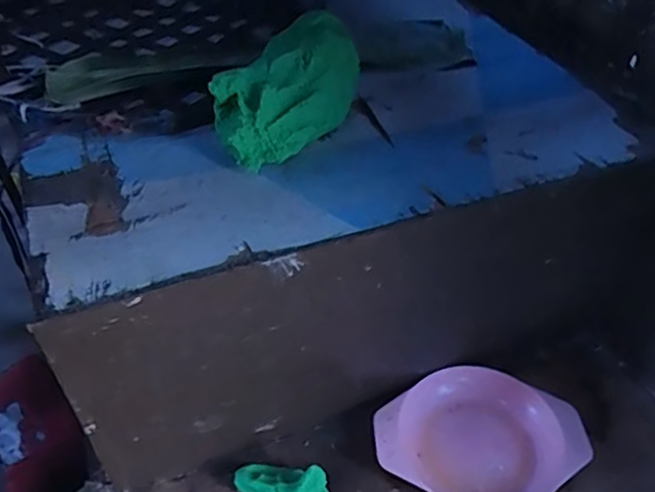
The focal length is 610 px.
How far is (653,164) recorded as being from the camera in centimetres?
50.7

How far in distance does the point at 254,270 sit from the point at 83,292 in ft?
0.362

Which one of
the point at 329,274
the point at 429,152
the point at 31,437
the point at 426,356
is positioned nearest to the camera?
the point at 329,274

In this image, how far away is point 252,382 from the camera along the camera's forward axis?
494mm

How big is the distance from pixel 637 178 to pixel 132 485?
50.9 centimetres

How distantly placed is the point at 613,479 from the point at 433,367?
0.186 metres

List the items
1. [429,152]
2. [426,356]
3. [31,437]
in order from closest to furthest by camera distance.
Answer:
[429,152] → [426,356] → [31,437]

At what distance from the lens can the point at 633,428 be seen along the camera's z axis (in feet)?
1.907

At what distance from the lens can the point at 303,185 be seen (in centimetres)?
47.4

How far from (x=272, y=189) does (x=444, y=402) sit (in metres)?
0.280

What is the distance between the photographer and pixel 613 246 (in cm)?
56.0

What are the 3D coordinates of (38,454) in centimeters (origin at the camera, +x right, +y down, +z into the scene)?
(-59.0, 42.7, 122.0)

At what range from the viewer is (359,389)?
22.52 inches

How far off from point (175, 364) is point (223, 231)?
4.15 inches

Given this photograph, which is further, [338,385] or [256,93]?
[338,385]

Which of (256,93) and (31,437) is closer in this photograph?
(256,93)

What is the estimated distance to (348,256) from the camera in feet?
1.443

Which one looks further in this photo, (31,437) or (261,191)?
(31,437)

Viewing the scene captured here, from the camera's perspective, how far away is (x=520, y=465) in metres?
0.551

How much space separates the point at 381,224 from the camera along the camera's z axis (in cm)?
43.8

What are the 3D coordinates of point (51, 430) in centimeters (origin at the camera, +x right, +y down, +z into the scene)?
(-56.9, 38.0, 123.0)

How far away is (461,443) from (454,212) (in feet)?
0.789

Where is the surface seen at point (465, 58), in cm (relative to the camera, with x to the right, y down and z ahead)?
(14.1, -19.1, 62.6)
